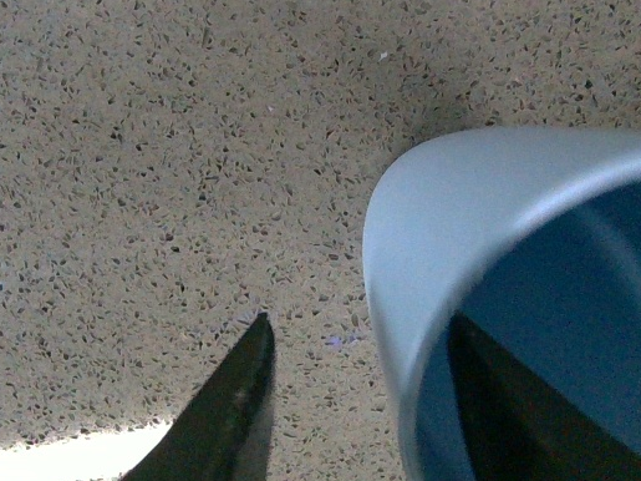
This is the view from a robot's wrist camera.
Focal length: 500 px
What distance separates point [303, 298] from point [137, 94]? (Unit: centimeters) 9.4cm
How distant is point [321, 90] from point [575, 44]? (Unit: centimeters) 9.1cm
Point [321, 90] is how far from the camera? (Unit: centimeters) 17.3cm
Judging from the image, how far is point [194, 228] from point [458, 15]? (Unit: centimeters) 12.0cm
